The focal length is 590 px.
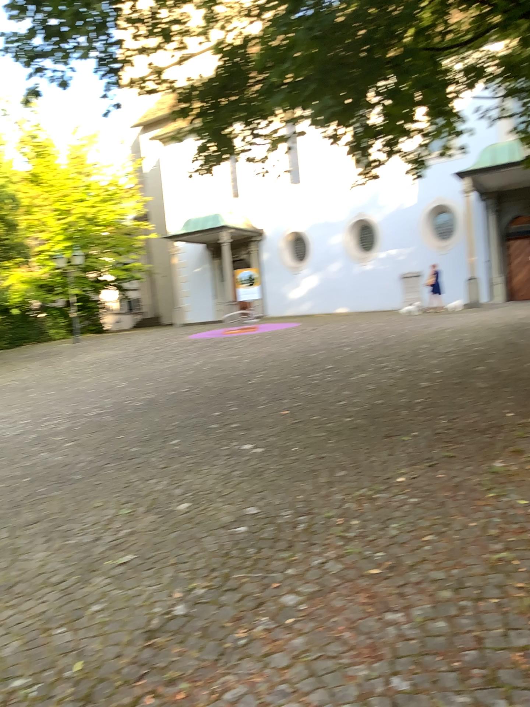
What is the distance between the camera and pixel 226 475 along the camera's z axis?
4.48 m

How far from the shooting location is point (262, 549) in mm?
3070

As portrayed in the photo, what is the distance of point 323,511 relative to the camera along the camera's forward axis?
350 centimetres

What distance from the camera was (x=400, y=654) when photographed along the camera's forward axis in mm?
2072

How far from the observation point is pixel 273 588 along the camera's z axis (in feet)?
8.70

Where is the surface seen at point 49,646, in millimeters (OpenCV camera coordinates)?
(-889, 1248, 2436)

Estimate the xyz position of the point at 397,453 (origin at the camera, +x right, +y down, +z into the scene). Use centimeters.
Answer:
(103, 83, 453)

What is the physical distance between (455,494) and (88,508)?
247cm

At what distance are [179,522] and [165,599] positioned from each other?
946 millimetres

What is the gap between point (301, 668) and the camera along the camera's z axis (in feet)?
6.82

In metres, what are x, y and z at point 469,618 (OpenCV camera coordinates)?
(0.77, 1.03, 2.21)

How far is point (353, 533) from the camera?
3121 millimetres

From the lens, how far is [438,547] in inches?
111

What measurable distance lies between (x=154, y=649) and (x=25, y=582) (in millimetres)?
1149

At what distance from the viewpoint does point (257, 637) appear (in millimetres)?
2289

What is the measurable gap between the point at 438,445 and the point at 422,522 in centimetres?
156
